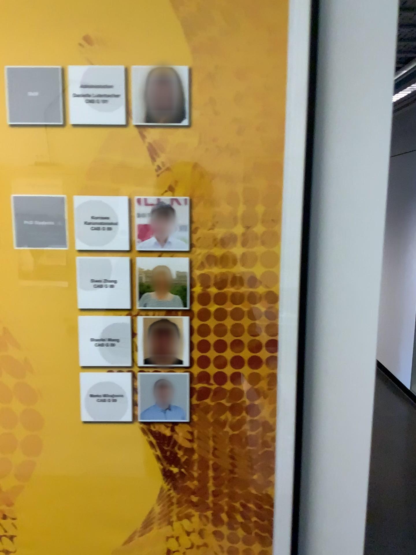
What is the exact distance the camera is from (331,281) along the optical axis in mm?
677

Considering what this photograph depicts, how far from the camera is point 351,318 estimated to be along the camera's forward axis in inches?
26.9

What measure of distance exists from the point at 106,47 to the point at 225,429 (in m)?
0.56

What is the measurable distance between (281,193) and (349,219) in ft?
0.36

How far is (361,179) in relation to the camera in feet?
2.15

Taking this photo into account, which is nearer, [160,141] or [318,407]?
[160,141]

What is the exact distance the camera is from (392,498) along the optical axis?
2.66 m

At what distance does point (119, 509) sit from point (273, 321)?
38 centimetres

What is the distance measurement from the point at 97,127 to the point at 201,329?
316 mm

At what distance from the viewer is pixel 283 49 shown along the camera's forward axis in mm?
608

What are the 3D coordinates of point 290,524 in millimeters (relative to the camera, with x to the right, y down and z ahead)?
(133, 404, 733)

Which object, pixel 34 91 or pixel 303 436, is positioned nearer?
pixel 34 91

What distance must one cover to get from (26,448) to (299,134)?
61 cm

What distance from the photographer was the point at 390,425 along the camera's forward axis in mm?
3420

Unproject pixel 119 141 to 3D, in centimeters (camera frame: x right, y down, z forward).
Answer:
(-12, -18, 63)

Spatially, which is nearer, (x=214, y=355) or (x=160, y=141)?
(x=160, y=141)

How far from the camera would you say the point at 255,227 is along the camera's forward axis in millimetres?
644

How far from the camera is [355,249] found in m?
0.67

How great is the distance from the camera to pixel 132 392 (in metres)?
0.68

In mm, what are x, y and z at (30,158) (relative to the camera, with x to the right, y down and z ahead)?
(-245, -157, 636)

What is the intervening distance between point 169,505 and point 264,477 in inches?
6.0
